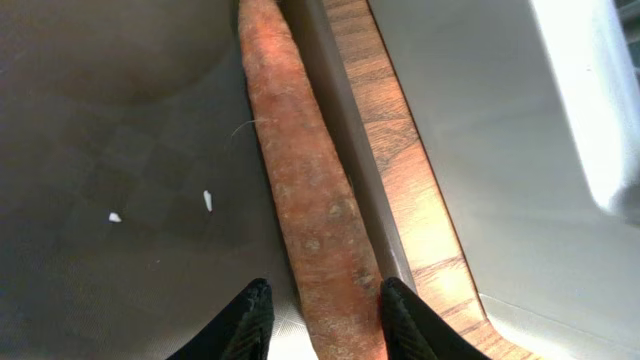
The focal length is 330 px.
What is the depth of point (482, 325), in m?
0.137
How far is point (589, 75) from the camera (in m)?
0.072
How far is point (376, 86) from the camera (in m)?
0.123
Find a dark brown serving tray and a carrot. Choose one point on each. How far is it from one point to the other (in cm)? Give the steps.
Dark brown serving tray: pixel (127, 134), depth ≈ 10.0 cm
Carrot: pixel (332, 259), depth ≈ 8.9 cm
Gap across the image ≈ 7.3 cm
Depth gap = 10.0 - 8.9 = 1.1 cm
Straight-line distance = √(gap across the image² + depth gap²) = √(7.3² + 1.1²) = 7.4 cm
